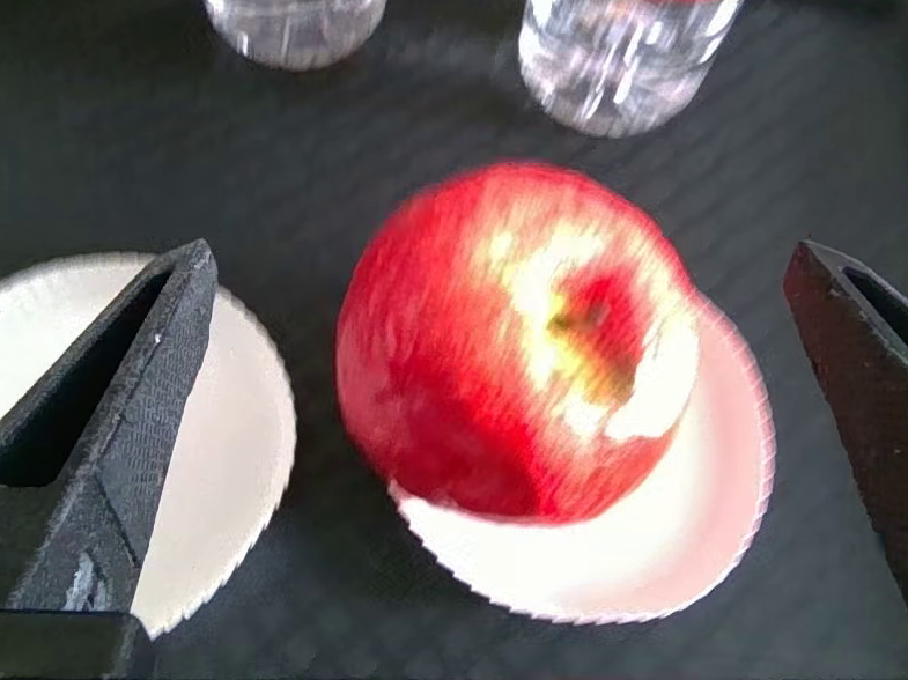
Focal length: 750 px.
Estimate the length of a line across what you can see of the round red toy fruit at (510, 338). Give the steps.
True size ≈ 7.2 cm
Opposite edges: (349, 285), (687, 398)
Size in the image = sqrt((687 - 349)^2 + (398 - 285)^2) = 356 px
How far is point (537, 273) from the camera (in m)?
0.140
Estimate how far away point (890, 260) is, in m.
0.243
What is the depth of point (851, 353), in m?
0.102
